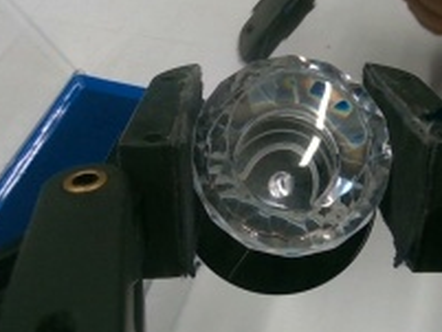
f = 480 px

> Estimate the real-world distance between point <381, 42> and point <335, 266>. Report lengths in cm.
22.6
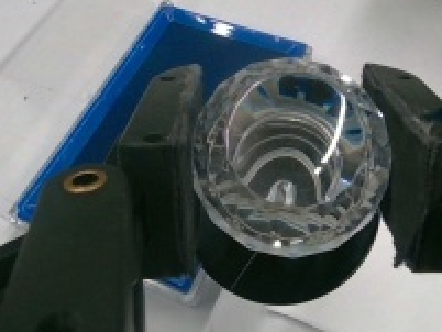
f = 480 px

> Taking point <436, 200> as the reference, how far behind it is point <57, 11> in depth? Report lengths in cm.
20.8
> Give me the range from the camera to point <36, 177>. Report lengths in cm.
21.3
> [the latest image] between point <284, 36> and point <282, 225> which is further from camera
point <284, 36>
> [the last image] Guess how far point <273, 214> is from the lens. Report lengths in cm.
8.6
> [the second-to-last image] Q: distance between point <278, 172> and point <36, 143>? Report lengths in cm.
20.1
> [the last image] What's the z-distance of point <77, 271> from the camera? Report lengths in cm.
6.1
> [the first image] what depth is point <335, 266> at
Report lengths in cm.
10.9
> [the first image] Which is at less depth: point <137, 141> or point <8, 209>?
point <137, 141>
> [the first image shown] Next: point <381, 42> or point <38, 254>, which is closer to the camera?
point <38, 254>
